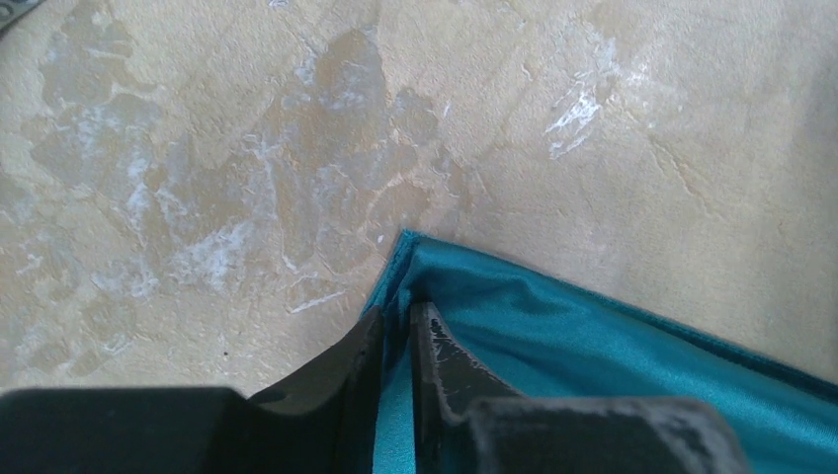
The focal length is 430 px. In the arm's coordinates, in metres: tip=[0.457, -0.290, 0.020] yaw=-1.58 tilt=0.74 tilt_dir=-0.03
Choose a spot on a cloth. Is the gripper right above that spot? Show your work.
Cloth: pixel (571, 345)
Where the gripper would land: (403, 311)
Gap right in the picture: about 0.060 m
Gap up in the picture: about -0.012 m
Picture right, in the arm's axes = (cos(yaw), sin(yaw)) = (cos(-1.58), sin(-1.58)) = (-0.009, -1.000)
Picture up, in the arm's axes = (-sin(yaw), cos(yaw)) = (1.000, -0.009)
Move = gap right * picture right + gap up * picture up = 0.060 * (-0.009, -1.000) + (-0.012) * (1.000, -0.009) = (-0.013, -0.060) m
New position = tip + move = (0.457, -0.290) + (-0.013, -0.060) = (0.444, -0.350) m
Length of the move = sqrt((-0.013)^2 + (-0.060)^2) = 0.061 m
Lined up (within 0.02 m)? 0.061 >= 0.02, so no
